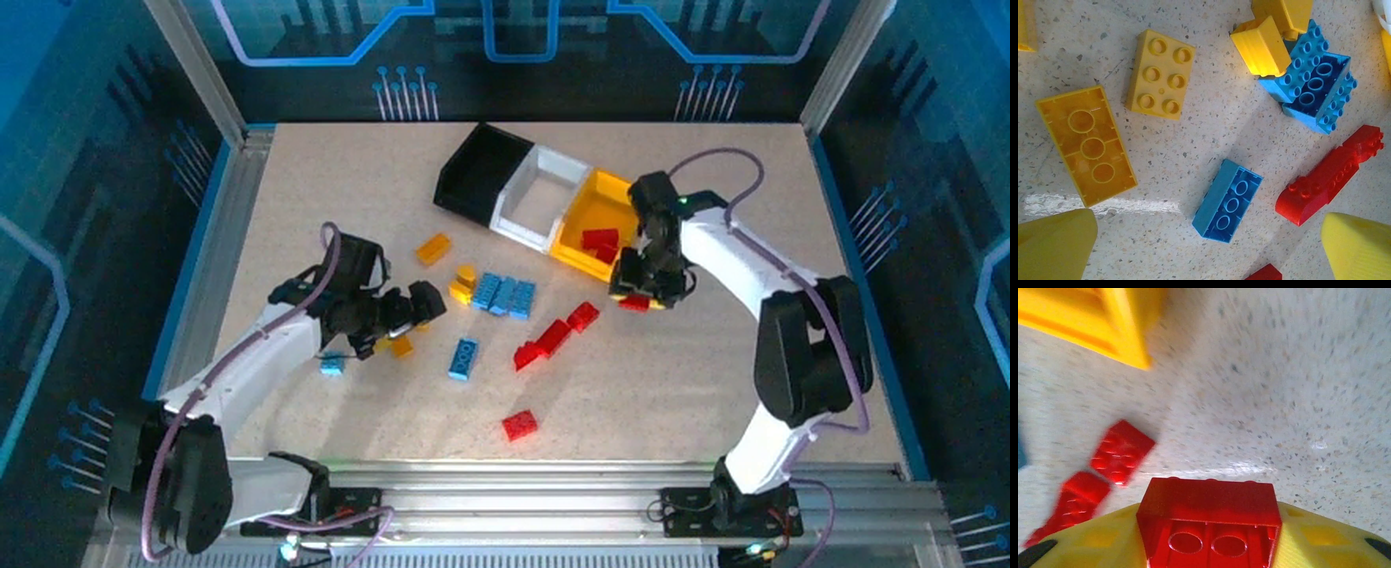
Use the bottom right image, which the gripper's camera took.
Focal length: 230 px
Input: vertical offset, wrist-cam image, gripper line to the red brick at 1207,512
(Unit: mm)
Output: up 15
